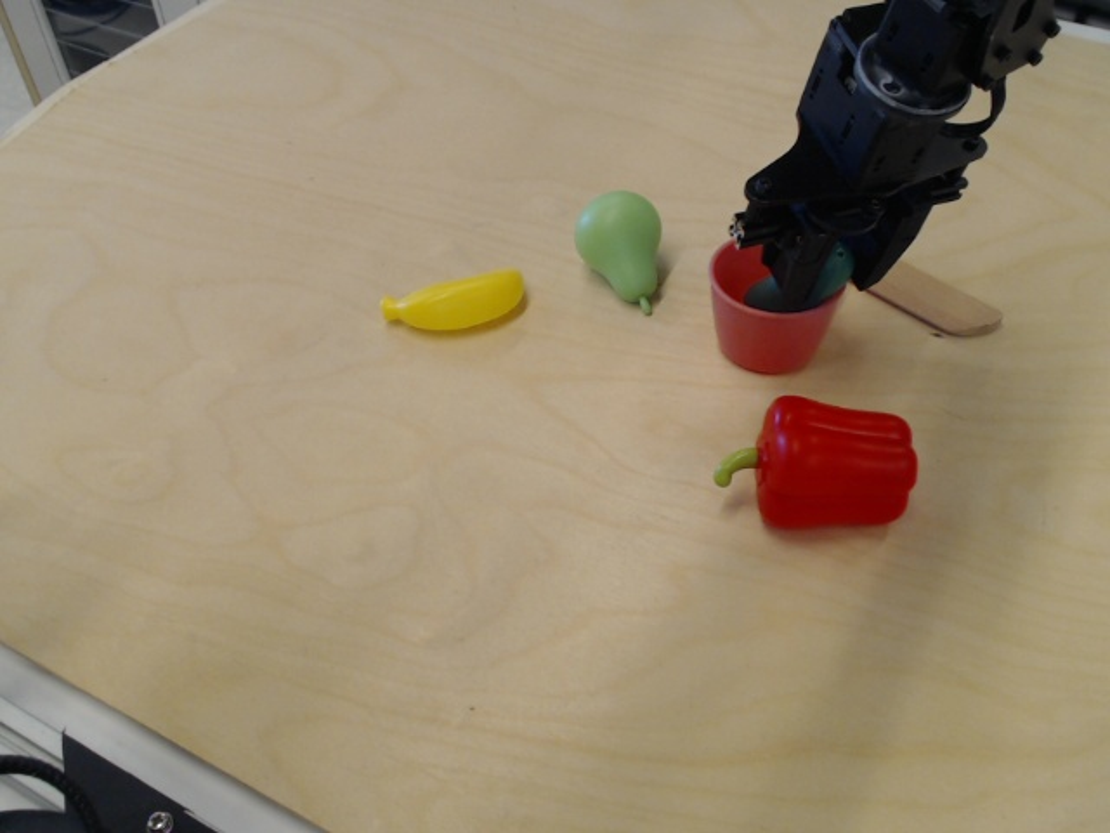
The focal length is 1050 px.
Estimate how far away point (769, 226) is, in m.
0.400
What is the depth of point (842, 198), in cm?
38.8
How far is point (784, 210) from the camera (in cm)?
40.5
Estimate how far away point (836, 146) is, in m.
0.388
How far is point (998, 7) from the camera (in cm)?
30.8
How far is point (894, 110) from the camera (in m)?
0.349
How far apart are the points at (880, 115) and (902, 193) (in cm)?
6.3
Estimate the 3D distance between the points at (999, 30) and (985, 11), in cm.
0.9
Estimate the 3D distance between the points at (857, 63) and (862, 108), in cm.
1.7
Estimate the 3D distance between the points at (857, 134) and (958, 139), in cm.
5.9
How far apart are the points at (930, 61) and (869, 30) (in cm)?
4.1
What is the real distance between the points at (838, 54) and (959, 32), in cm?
5.6
